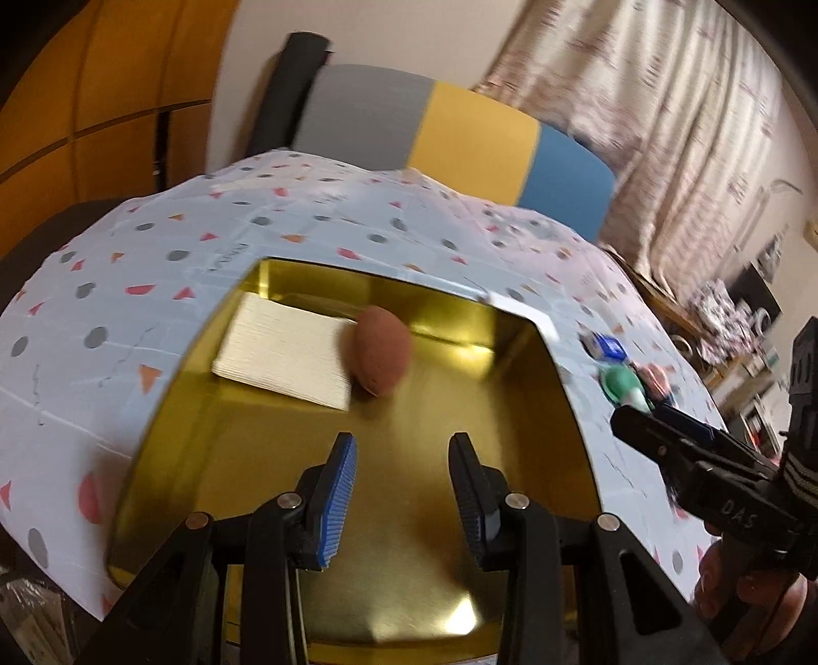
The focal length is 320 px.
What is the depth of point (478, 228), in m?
0.759
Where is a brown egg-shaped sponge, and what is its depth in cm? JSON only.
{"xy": [382, 338], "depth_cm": 22.7}
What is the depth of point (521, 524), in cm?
6.8
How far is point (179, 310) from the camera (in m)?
0.249
